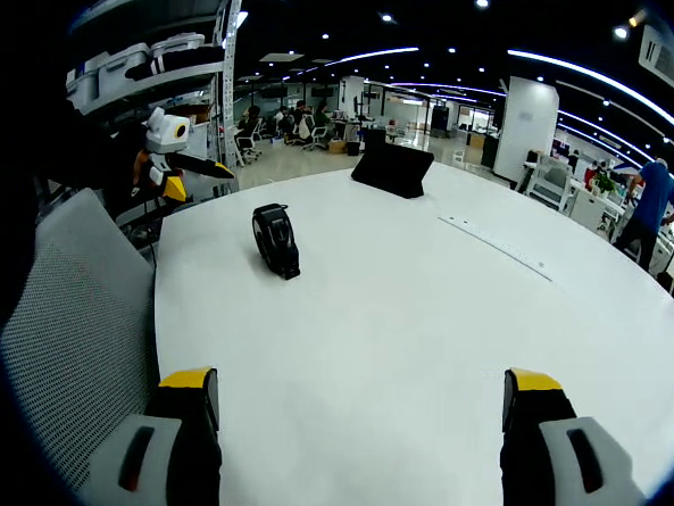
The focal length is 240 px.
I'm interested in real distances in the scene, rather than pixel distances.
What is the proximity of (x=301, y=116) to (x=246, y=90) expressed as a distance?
1934 mm

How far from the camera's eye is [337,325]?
0.878ft

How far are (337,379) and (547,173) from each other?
2963 millimetres

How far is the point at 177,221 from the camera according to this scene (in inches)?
20.48

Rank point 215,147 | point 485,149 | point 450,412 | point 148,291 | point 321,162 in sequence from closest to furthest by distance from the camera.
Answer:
point 450,412 < point 148,291 < point 215,147 < point 321,162 < point 485,149

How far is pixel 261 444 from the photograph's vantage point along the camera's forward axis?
0.15 meters

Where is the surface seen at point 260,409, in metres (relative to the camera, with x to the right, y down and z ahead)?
(-0.072, 0.142, 0.179)

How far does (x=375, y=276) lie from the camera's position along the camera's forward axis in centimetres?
34.0

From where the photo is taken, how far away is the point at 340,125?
4662 millimetres

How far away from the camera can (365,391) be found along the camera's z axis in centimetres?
19.8

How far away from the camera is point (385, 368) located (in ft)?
0.72

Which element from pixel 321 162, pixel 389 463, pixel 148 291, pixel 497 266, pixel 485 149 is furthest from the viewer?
pixel 485 149

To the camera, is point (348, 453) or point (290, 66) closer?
point (348, 453)

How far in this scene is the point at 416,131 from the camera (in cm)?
517.3

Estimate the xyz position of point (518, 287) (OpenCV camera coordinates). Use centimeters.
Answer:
(29.9, 5.5, 31.4)

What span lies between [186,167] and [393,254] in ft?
1.34

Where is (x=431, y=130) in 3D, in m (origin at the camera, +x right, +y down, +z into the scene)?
(2.303, -3.100, 5.151)

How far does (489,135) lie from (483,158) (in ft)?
1.91

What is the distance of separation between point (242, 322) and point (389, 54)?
20.658 feet

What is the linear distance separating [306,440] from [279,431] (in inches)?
0.99

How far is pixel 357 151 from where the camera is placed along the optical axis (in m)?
4.45

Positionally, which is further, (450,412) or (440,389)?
(440,389)

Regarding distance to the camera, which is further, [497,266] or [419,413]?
[497,266]
